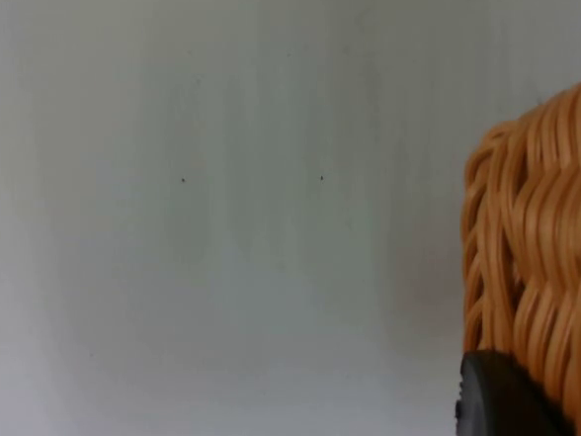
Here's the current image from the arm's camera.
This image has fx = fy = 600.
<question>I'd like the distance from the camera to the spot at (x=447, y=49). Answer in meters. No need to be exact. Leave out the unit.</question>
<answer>0.26</answer>
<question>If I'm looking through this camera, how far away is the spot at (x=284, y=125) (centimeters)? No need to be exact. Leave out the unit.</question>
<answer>23</answer>
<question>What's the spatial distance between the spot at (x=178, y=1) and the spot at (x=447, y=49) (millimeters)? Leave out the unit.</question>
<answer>115</answer>
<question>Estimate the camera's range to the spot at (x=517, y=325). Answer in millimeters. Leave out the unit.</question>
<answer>125</answer>
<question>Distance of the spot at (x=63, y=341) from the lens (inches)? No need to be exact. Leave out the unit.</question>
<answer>8</answer>
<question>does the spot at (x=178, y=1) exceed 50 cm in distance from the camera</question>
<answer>No</answer>
